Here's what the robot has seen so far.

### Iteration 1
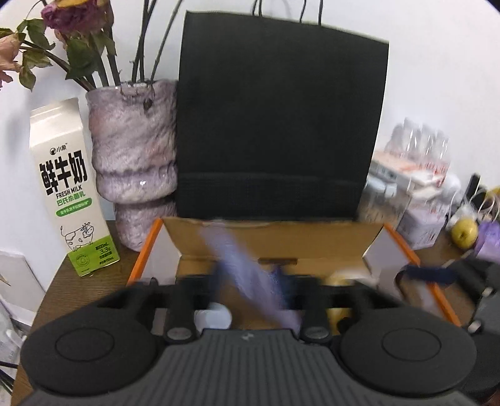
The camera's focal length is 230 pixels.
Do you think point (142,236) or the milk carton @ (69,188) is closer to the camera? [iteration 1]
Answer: milk carton @ (69,188)
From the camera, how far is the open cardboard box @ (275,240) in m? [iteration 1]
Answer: 0.312

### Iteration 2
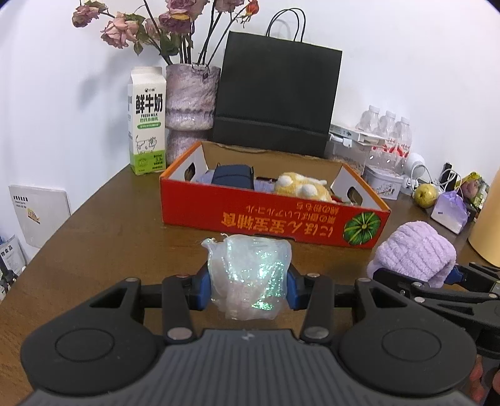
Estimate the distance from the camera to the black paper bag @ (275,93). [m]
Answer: 0.450
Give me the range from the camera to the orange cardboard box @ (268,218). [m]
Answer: 0.304
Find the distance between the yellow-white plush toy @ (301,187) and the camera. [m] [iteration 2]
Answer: 0.345
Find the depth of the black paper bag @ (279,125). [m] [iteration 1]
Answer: 0.259
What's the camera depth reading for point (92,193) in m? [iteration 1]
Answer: 0.238
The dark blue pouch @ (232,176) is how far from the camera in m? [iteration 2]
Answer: 0.379
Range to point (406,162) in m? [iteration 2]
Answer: 0.583
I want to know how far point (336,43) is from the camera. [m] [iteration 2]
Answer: 0.473
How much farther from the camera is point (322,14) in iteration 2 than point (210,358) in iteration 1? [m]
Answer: 0.384
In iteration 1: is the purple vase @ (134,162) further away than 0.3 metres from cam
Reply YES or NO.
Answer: NO
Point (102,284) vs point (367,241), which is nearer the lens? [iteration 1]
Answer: point (102,284)
